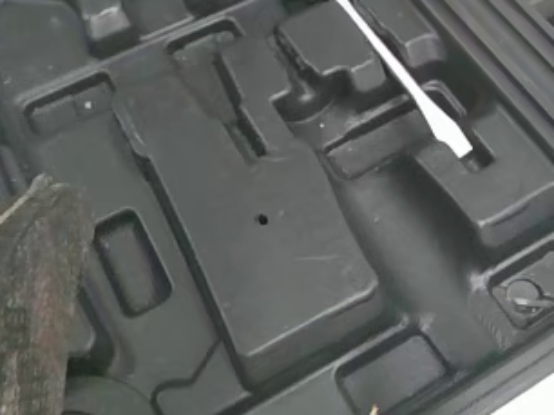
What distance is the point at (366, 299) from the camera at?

Roughly 6.9 inches.

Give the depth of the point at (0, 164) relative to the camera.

Roughly 7.7 inches.

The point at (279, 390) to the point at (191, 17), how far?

Roughly 5.0 inches.

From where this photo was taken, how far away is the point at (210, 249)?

Roughly 7.2 inches.

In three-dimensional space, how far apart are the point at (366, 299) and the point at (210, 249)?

Roughly 1.6 inches.

